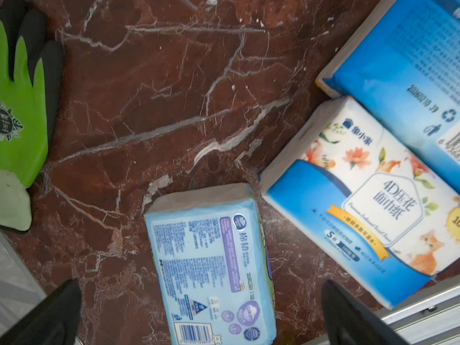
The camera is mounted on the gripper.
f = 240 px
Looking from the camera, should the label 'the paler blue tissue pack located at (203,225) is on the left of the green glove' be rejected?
yes
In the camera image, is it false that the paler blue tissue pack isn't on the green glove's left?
no
